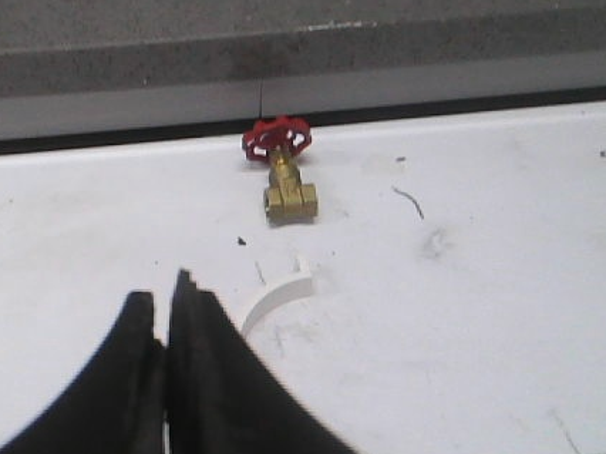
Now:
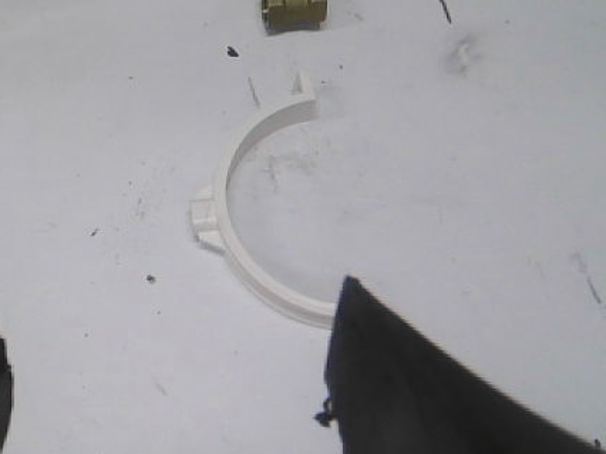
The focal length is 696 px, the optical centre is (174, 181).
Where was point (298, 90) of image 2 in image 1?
[297, 271]
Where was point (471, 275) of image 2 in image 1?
[461, 430]
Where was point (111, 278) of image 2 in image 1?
hidden
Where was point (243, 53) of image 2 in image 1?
[250, 242]
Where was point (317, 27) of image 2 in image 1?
[311, 222]
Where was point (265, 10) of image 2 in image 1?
[267, 208]
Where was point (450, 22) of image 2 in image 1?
[422, 217]
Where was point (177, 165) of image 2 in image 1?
hidden
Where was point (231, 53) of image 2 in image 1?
[240, 242]
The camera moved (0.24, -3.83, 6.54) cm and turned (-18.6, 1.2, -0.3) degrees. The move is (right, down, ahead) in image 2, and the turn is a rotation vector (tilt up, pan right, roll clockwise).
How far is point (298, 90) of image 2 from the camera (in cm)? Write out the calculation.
In image 1: (297, 271)
Lens distortion: small
Corrected for the turn = (297, 271) rotated by (18.6, -1.2, 0.3) degrees = (283, 43)
Parallax in y = 43 - 90 = -47 px
Pixels from centre = 43 - 181 = -138 px
Depth = (focal length · move down - pixels from centre · move ahead) / parallax = (696 · (-3.83) - (-138) · 6.54) / (-47) = (-2665.68 - (-902.52)) / (-47) = -1763.16 / (-47) = 37.5 cm
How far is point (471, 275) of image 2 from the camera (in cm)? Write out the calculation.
In image 1: (461, 430)
Lens distortion: small
Corrected for the turn = (461, 430) rotated by (18.6, -1.2, 0.3) degrees = (427, 195)
Parallax in y = 195 - 275 = -80 px
Pixels from centre = 195 - 181 = 14 px
Depth = (focal length · move down - pixels from centre · move ahead) / parallax = (696 · (-3.83) - 14 · 6.54) / (-80) = (-2665.68 - 91.56) / (-80) = -2757.24 / (-80) = 34.5 cm
